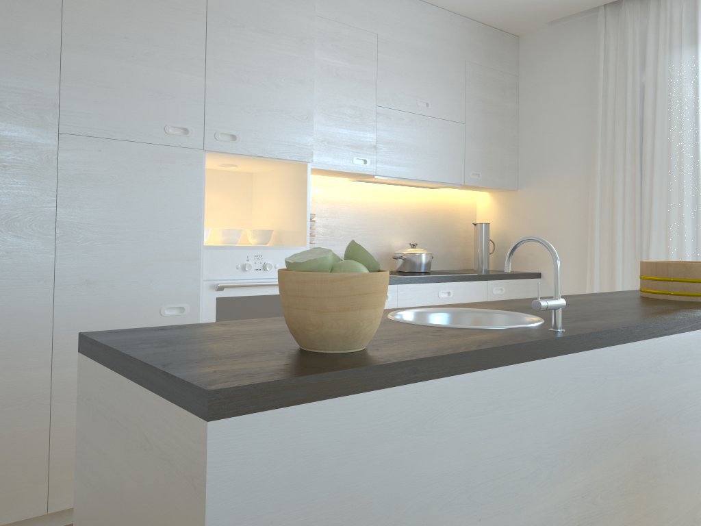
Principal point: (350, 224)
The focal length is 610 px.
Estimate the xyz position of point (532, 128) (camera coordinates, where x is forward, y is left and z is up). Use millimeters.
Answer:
(4416, -1325, 702)

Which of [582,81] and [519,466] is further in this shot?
[582,81]

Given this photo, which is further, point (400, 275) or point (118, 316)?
point (400, 275)

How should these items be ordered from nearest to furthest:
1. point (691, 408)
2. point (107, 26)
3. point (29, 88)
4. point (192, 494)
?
1. point (192, 494)
2. point (691, 408)
3. point (29, 88)
4. point (107, 26)

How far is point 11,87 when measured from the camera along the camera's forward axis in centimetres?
224

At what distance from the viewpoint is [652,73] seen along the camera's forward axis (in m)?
3.68

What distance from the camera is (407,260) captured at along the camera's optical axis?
4.01m

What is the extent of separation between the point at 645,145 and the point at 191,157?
8.83 ft

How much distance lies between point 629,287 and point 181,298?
8.84 feet

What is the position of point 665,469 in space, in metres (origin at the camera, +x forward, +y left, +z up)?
(1.57, -0.82, -0.64)

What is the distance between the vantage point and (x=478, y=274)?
3.95 metres

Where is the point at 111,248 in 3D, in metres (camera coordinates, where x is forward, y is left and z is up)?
(2.46, 0.97, -0.10)

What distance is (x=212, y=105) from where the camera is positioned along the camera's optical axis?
2.74 meters

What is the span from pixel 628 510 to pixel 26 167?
223cm

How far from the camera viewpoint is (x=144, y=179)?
8.35ft

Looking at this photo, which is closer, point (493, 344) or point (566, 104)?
point (493, 344)

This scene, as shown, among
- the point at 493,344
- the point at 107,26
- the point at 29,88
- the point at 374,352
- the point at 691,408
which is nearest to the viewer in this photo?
the point at 374,352

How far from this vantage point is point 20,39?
2.26 m

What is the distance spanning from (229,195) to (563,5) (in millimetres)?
2468

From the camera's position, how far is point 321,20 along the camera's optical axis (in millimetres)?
3384

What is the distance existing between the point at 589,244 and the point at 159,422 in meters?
3.59

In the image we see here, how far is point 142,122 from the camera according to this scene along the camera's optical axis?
2.54 metres

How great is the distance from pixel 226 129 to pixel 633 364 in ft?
6.49
